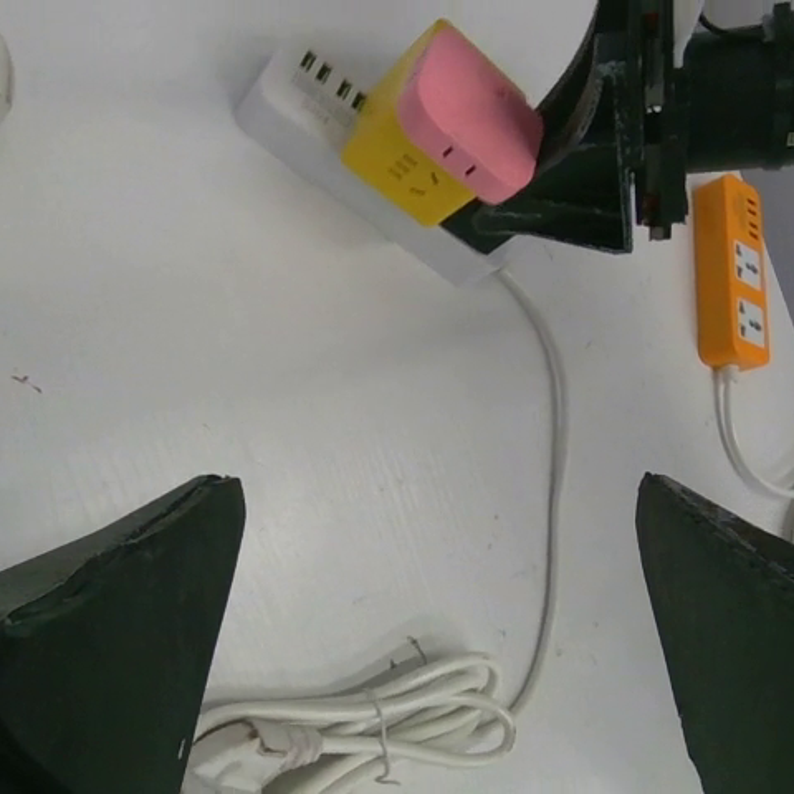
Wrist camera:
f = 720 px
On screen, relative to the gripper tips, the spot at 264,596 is lower.
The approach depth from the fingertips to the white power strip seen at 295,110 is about 25.8 cm.
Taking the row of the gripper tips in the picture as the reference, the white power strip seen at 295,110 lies above it.
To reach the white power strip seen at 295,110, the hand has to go left.
